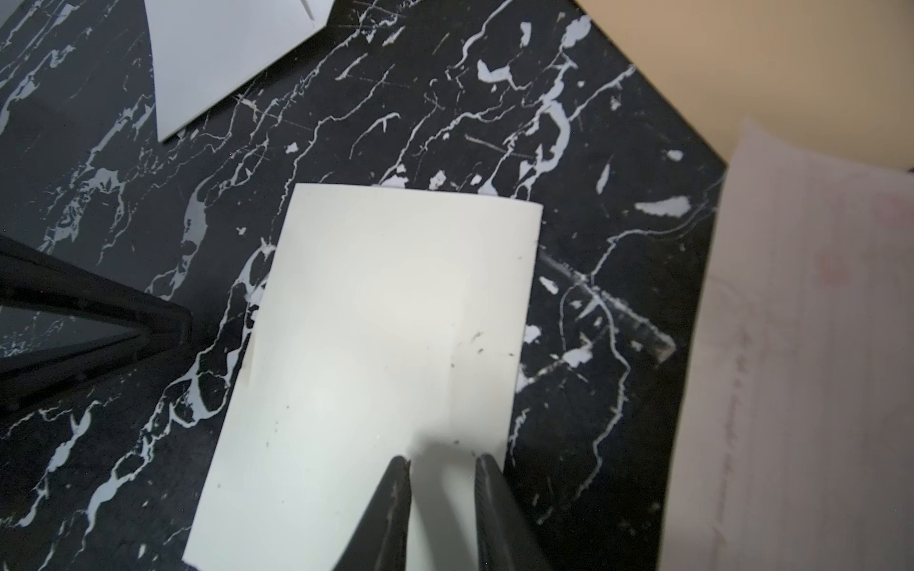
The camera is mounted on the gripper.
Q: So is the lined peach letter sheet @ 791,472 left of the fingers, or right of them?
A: right
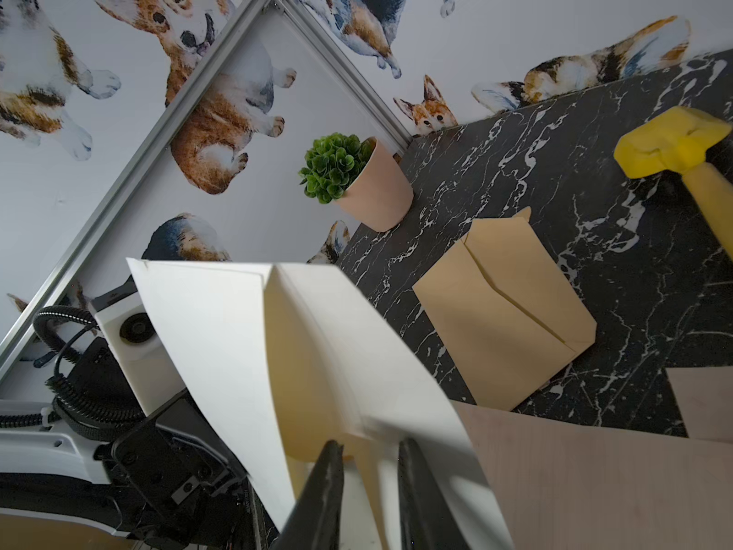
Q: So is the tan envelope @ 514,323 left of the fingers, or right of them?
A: right
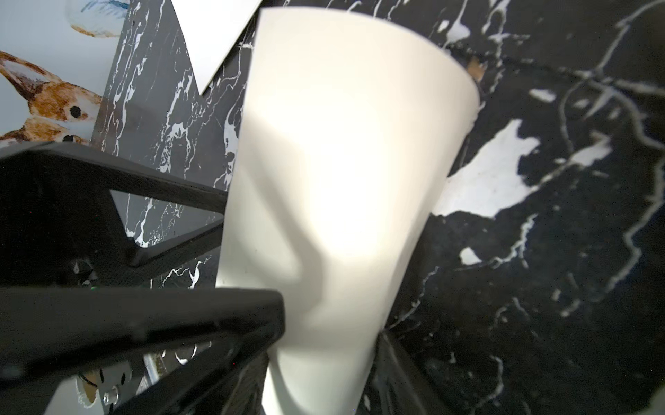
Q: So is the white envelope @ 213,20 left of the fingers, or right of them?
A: left
